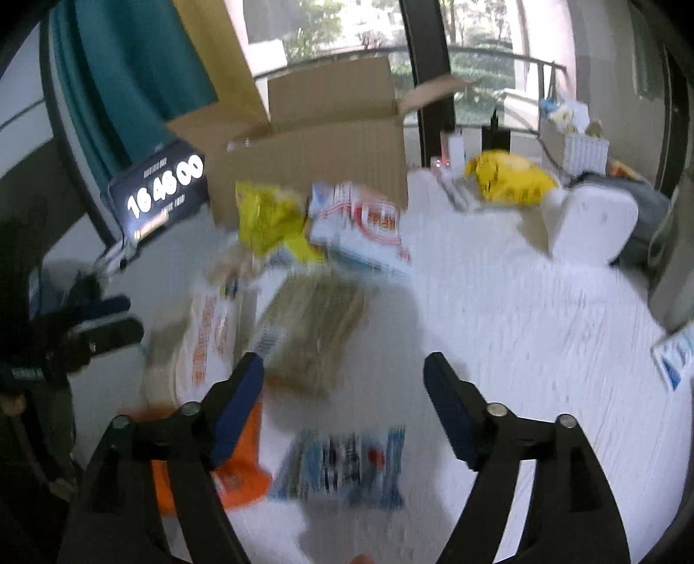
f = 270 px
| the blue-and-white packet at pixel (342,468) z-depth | 14 centimetres. |
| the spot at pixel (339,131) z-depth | 27 centimetres. |
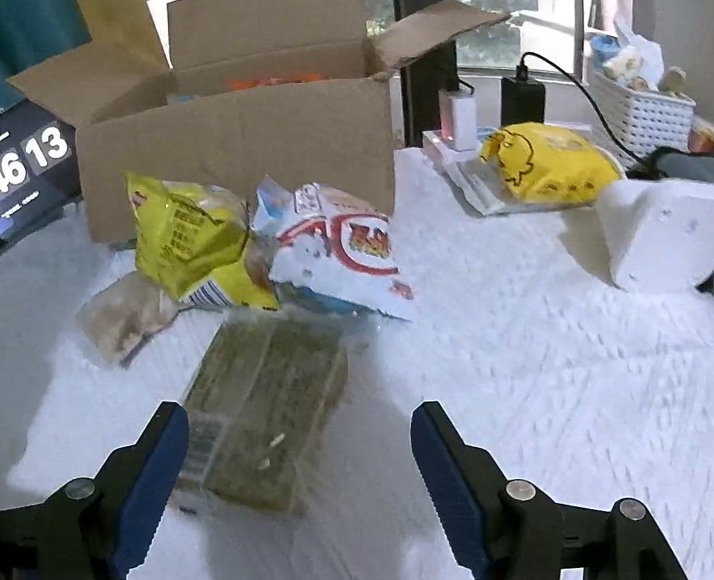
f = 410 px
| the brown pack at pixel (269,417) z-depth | 19 centimetres. |
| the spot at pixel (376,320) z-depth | 26 centimetres. |
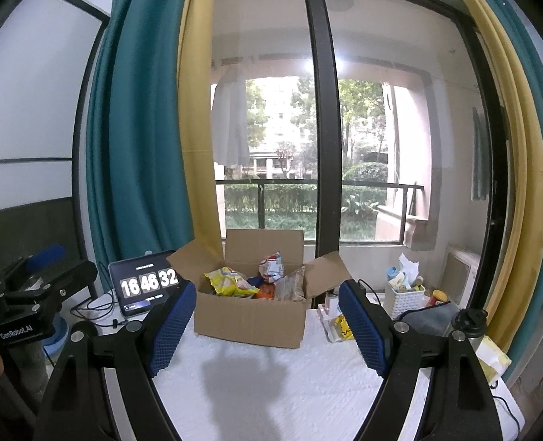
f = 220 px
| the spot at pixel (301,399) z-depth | 31 centimetres. |
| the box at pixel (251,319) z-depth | 46 centimetres. |
